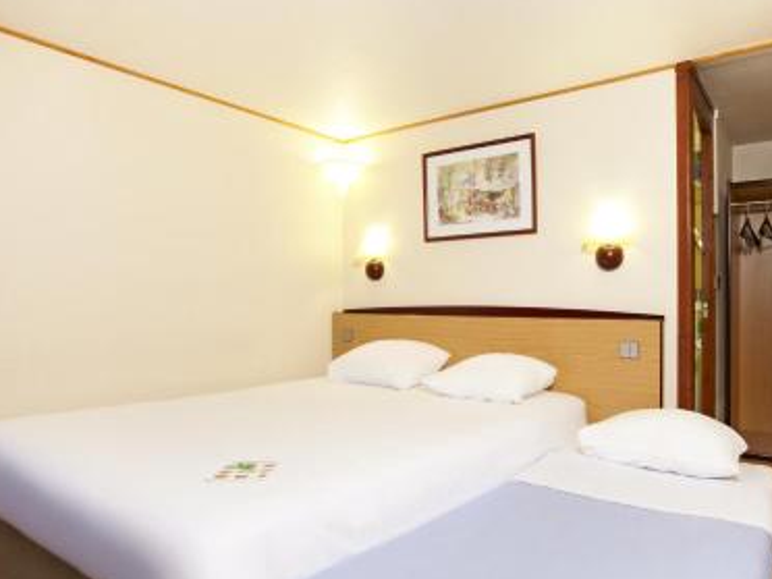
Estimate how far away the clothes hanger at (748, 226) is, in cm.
402.3
